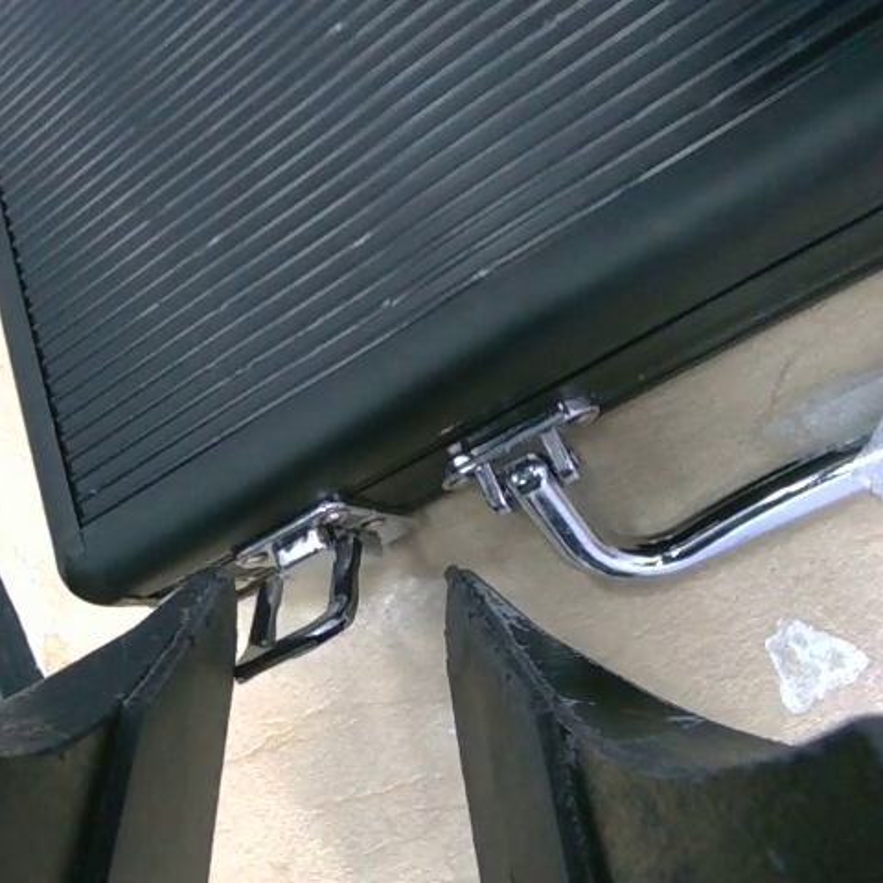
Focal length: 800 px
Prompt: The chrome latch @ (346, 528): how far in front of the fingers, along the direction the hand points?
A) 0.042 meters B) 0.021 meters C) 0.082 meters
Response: B

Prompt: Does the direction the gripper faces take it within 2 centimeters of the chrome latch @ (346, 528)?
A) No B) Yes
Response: B

